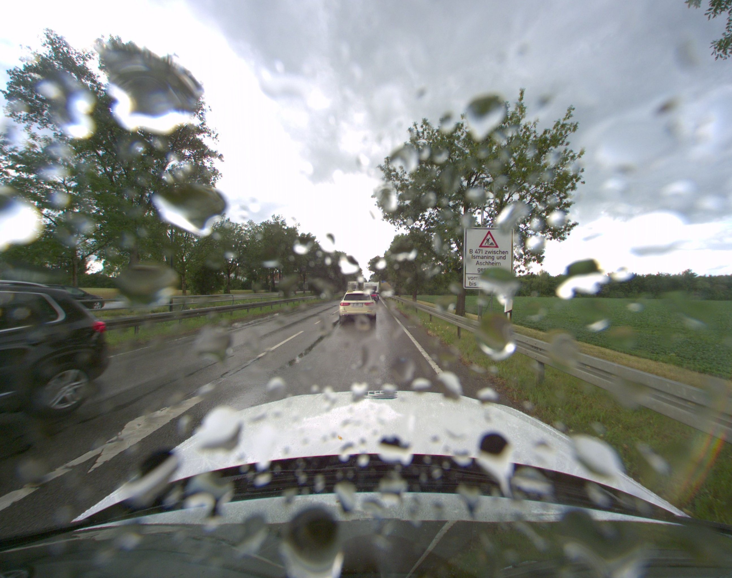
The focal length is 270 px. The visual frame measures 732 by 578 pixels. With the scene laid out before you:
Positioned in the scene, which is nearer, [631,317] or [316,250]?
[631,317]

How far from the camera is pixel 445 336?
7473mm

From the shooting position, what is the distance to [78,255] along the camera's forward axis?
2206 centimetres

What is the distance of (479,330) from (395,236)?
35.1m

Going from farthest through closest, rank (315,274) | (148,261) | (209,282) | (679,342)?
1. (315,274)
2. (209,282)
3. (148,261)
4. (679,342)

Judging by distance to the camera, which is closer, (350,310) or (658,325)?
(350,310)

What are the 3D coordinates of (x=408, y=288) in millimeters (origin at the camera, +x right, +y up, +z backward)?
(4661, -81, -34319)

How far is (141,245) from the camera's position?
26.0 meters

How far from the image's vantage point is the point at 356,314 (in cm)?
1266

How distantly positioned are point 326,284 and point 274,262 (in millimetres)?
25464

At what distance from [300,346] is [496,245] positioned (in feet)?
28.2

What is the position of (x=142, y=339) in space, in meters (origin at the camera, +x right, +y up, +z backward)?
(-3.83, -0.87, -4.59)

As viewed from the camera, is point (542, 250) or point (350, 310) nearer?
point (350, 310)

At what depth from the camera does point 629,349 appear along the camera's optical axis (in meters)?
12.4

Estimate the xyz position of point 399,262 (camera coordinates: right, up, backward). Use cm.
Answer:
(372, 316, -3589)

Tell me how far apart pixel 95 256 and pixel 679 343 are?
4406cm

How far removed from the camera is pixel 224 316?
14564 mm

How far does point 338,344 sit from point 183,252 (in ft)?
111

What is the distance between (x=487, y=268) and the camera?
11137mm

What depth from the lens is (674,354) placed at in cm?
1041

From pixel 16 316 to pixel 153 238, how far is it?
1280 inches

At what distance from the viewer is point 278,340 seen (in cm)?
815

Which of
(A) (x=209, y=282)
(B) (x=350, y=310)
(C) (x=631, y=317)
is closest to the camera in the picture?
(B) (x=350, y=310)
